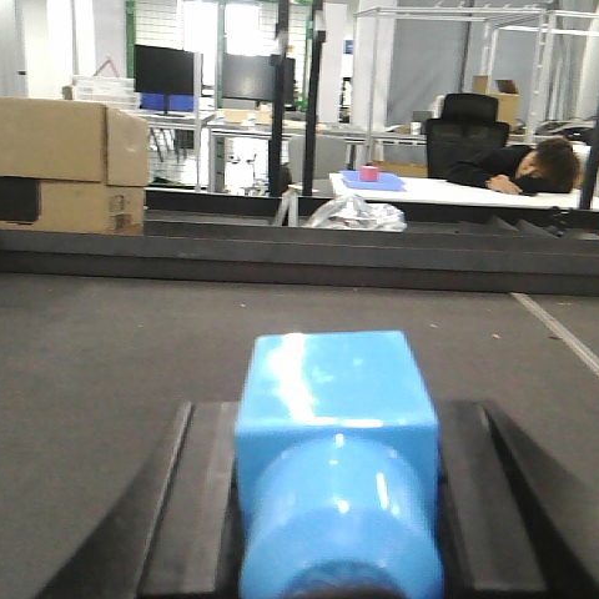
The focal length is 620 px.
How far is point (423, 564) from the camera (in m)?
0.07
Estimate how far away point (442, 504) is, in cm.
8.7
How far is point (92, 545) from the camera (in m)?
0.08
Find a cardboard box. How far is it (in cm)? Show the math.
Pixel: (60, 140)
Endpoints: (38, 178), (44, 99)
Size in the image = sqrt((44 - 38)**2 + (178 - 99)**2) = 79 px
Physical size ~ 12.8 cm
Distance = focal length * physical size / size in the image = 620 * 12.8 / 79 = 100.5 cm
